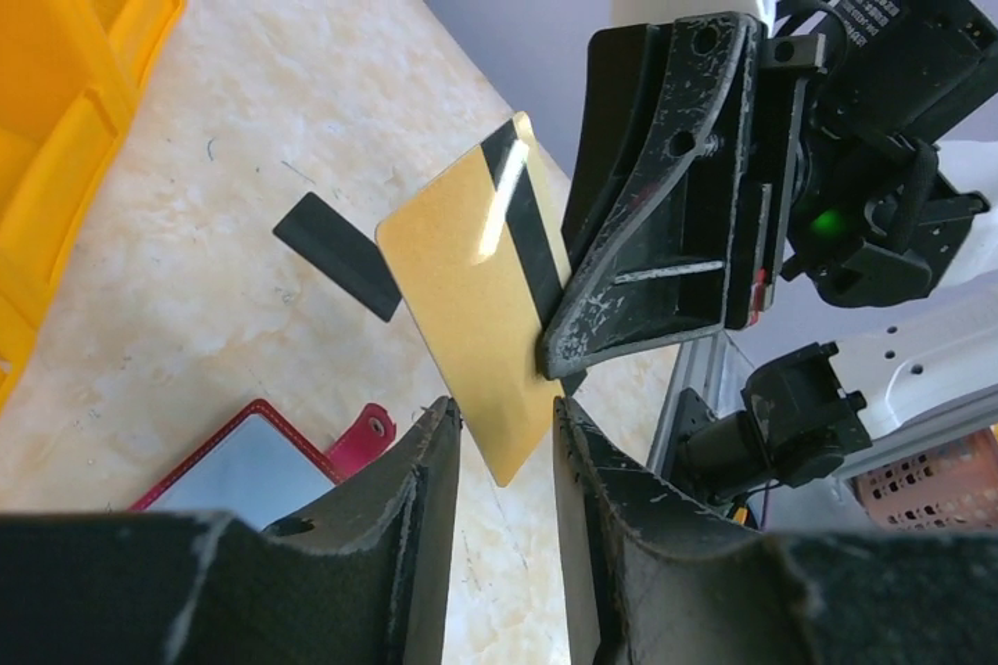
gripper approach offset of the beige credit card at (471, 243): 21 mm
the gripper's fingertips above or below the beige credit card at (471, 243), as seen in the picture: below
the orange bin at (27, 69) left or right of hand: left
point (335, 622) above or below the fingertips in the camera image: below
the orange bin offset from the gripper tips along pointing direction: 152 mm
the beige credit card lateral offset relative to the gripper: 7 mm left
